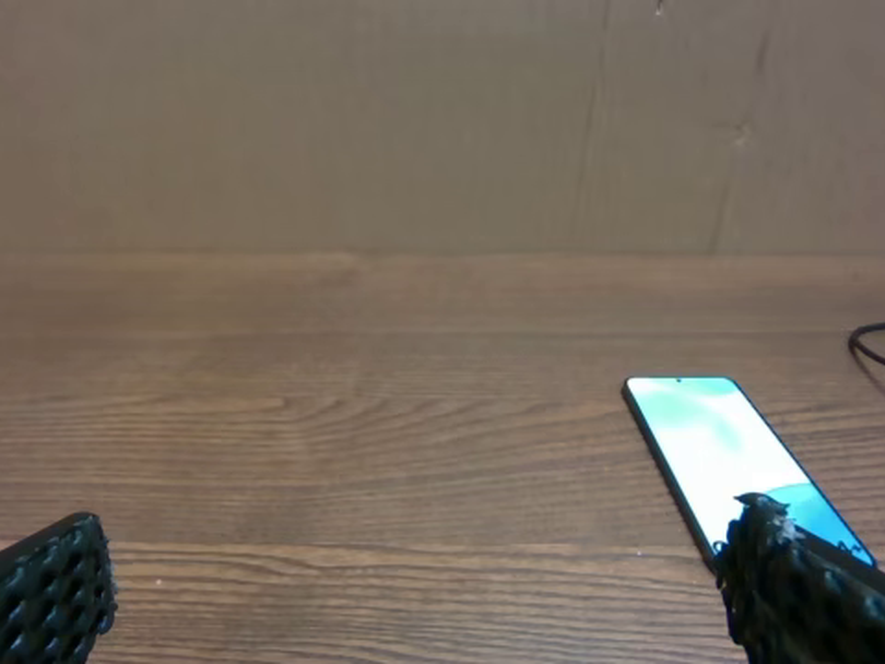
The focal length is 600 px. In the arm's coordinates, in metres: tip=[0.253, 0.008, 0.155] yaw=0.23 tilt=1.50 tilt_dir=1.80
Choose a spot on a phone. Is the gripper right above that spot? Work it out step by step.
Phone: pixel (740, 458)
Going straight down, the gripper lands: below the picture
Gap right in the picture ≈ 0.198 m
Gap up in the picture ≈ 0.191 m
Picture right, in the arm's axes = (cos(yaw), sin(yaw)) = (cos(0.23), sin(0.23)) = (0.974, 0.228)
Picture up, in the arm's axes = (-sin(yaw), cos(yaw)) = (-0.228, 0.974)
Move = gap right × picture right + gap up × picture up = 0.198 × (0.974, 0.228) + 0.191 × (-0.228, 0.974) = (0.149, 0.231) m
Goal = tip + move = (0.253, 0.008) + (0.149, 0.231) = (0.402, 0.239) m
Distance to move = √(0.149² + 0.231²) = 0.275 m
Lined up (within 0.02 m)? 0.275 ≥ 0.02, so no
